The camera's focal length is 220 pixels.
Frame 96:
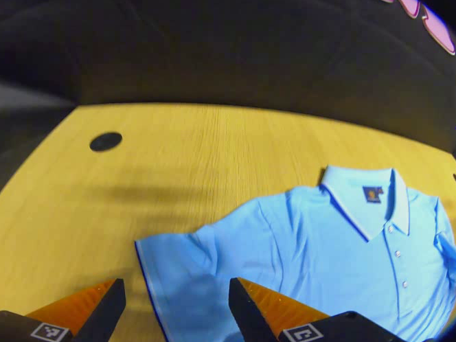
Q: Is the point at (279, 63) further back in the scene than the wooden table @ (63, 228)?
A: Yes
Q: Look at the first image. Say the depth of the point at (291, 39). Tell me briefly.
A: Roughly 9.4 inches.
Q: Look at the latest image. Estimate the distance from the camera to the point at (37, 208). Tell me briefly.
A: Approximately 7.5 inches.
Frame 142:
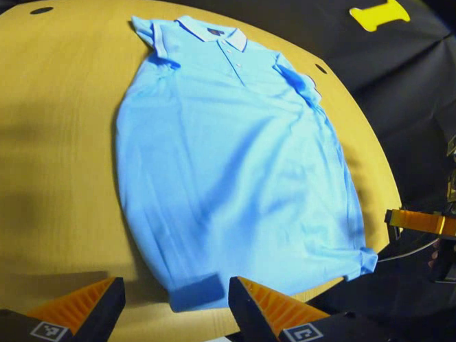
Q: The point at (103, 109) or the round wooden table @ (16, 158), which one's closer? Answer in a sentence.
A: The closer one is the round wooden table @ (16, 158).
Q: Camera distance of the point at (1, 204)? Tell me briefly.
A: Somewhere near 4.1 inches.
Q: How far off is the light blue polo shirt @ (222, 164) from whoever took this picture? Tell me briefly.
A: About 8.9 inches from the camera.
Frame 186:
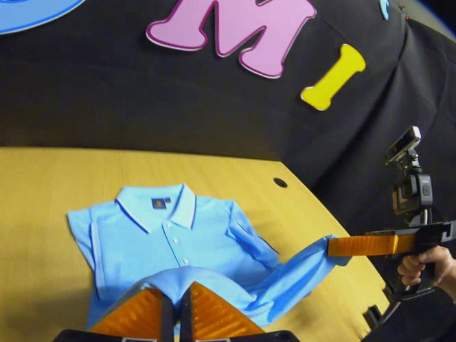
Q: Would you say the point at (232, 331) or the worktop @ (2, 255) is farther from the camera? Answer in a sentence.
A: It would be the worktop @ (2, 255).
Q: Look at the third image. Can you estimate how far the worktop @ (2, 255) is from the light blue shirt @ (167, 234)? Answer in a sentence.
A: They're about 11.6 inches apart.
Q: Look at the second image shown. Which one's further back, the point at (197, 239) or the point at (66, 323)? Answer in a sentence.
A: The point at (197, 239) lies farther out.
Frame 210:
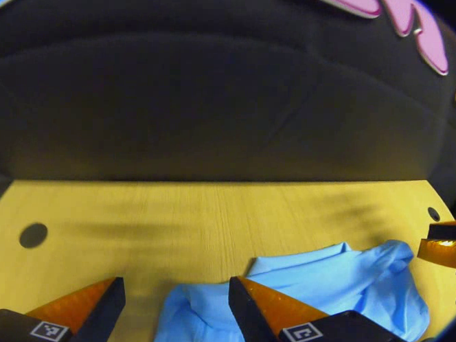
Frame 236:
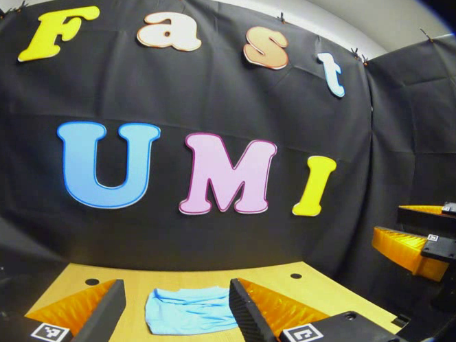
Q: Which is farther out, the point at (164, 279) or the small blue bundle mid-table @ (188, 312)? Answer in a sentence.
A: The point at (164, 279) is further.
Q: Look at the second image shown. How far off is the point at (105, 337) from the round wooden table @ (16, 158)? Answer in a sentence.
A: My estimate is 7.0 inches.
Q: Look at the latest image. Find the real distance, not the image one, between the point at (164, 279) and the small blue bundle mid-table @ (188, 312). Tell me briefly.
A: Approximately 9.1 inches.
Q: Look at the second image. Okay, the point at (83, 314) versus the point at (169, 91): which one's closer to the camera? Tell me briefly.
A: Looks like the point at (83, 314).
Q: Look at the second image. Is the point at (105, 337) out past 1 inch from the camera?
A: Yes
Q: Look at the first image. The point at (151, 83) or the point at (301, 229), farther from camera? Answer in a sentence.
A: The point at (151, 83), it's more distant.
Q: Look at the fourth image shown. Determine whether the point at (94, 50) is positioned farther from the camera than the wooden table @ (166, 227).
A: No
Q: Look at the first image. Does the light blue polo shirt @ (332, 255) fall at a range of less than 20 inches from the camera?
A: Yes
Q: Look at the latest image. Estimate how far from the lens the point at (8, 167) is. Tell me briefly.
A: Depth: 18.4 inches.
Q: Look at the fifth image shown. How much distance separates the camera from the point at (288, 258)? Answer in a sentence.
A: The point at (288, 258) sits about 38.6 inches away.
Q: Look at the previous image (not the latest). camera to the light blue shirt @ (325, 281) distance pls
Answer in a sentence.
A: I'd estimate 9.6 inches.
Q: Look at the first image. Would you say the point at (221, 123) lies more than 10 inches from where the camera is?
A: Yes
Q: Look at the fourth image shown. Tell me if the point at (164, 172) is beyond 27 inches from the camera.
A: No
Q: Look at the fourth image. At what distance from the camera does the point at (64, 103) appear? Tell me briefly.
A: Roughly 6.5 inches.
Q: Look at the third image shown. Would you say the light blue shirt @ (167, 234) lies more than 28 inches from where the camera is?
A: No
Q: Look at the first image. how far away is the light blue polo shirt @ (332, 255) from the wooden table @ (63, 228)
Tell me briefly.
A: Looks like 11.2 inches.
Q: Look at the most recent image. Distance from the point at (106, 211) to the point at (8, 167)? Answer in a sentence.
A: I get 16.6 inches.
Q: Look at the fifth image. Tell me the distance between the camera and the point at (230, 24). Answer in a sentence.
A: I'd estimate 30.5 inches.
